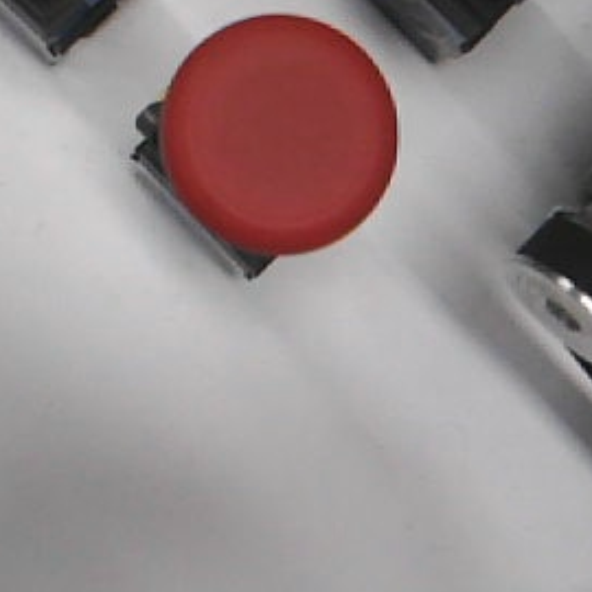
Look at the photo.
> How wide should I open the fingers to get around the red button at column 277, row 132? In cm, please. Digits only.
3.8
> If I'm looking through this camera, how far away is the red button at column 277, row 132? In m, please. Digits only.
0.170
